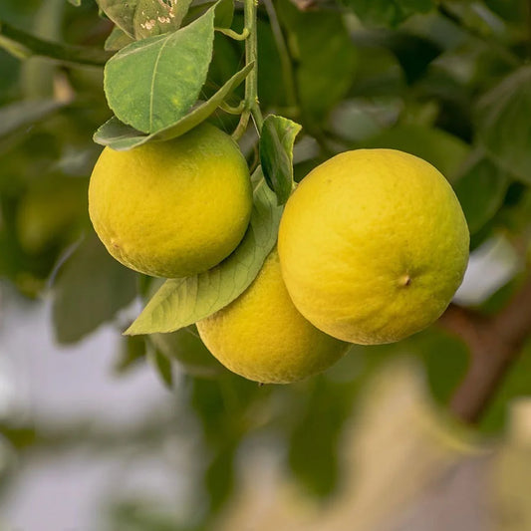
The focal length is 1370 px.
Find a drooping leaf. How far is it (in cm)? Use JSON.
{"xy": [216, 279], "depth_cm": 52.8}
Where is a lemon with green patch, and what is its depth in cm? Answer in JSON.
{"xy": [172, 203], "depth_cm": 49.2}
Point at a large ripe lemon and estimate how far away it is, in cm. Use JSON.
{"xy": [374, 245], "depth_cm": 49.4}
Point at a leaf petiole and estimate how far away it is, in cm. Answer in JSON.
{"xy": [234, 33], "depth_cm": 51.3}
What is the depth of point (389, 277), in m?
0.497
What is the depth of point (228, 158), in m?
0.500
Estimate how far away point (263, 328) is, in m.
0.527
